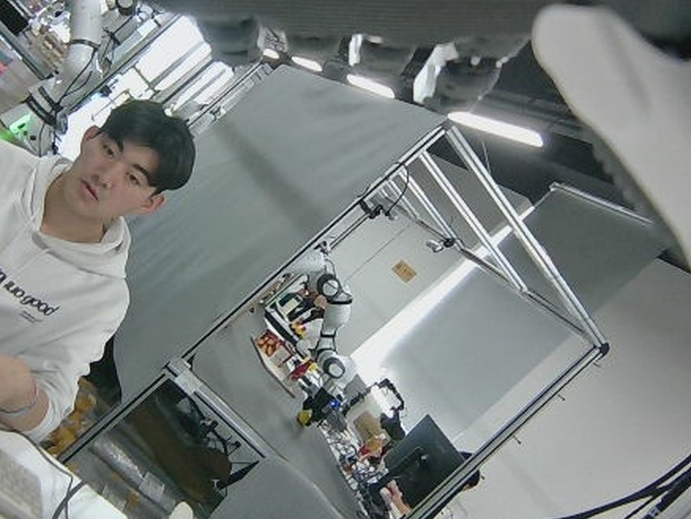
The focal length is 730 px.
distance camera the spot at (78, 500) Around 121.5 centimetres.
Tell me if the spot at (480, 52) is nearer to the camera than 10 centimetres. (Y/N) N
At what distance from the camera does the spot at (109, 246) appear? Roughly 142.9 centimetres.
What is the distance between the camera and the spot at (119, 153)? The camera is 136.3 centimetres from the spot at (119, 153).
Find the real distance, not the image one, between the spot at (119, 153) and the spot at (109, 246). Best guess: 19.1 centimetres.
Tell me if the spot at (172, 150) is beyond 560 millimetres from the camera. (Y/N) Y
